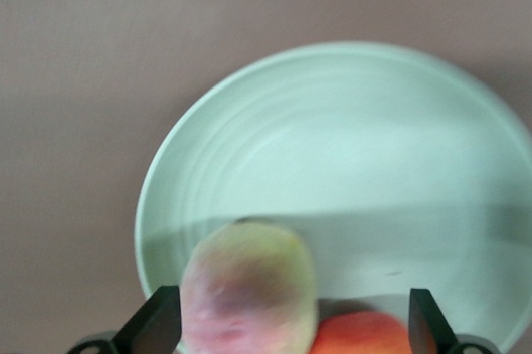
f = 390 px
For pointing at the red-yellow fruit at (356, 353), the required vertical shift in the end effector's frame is down.
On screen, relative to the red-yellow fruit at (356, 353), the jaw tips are higher.
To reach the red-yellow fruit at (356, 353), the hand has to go right.
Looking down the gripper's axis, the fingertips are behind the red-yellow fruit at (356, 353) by 3.0 centimetres.
